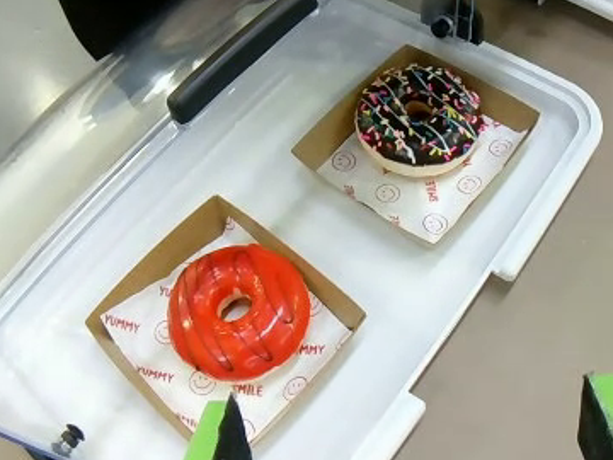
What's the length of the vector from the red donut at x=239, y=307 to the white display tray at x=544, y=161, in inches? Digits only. 9.8
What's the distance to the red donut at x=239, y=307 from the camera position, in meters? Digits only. 0.397
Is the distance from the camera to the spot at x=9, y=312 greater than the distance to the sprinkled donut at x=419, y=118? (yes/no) No
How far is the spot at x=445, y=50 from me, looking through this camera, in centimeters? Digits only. 49.6
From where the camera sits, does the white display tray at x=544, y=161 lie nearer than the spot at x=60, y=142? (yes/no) No
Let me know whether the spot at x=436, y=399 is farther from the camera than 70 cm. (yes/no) No
